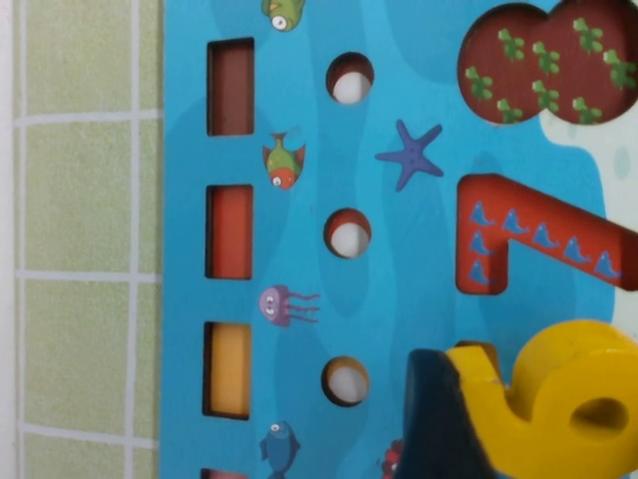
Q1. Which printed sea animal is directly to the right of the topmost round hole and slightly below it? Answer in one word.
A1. Starfish

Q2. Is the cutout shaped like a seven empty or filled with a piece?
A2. It is empty

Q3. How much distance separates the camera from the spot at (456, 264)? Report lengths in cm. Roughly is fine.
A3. 14 cm.

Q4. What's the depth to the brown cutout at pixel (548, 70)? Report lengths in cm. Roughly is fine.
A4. 13 cm.

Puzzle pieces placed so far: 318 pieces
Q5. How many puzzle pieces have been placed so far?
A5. So far, 318 pieces have been placed.

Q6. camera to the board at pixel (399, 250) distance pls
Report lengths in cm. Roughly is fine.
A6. 14 cm.

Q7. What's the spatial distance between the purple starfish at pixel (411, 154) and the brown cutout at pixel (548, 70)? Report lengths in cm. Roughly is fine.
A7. 3 cm.

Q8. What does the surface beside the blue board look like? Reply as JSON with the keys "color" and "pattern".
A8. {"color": "pale green", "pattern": "white grid lines"}

